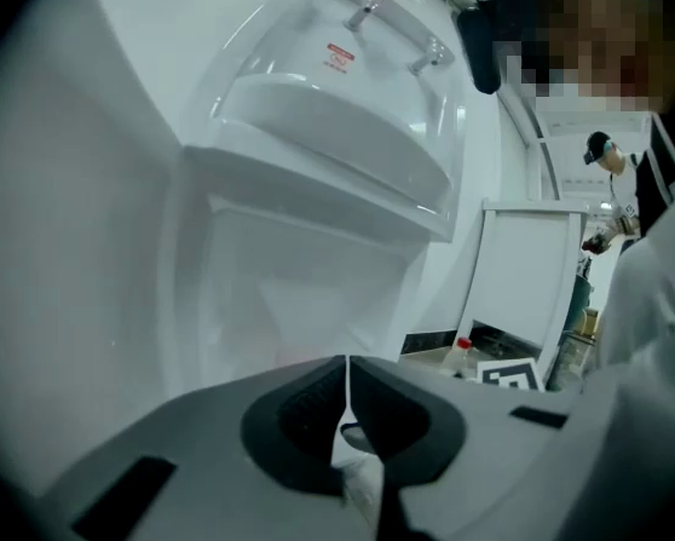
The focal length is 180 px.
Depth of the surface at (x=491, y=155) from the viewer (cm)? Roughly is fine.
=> 79
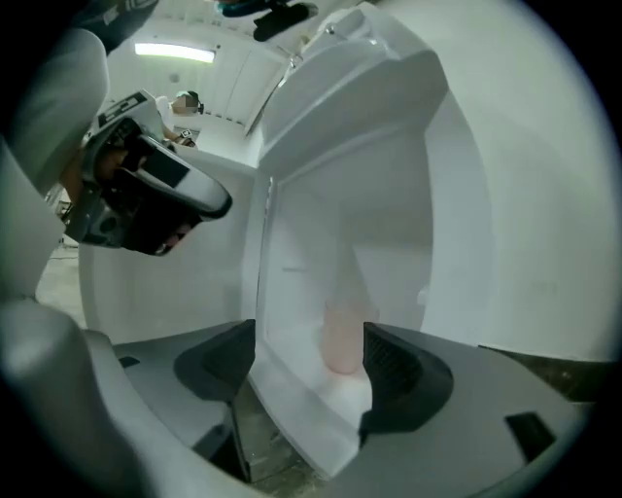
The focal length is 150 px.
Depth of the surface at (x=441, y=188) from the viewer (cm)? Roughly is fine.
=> 8
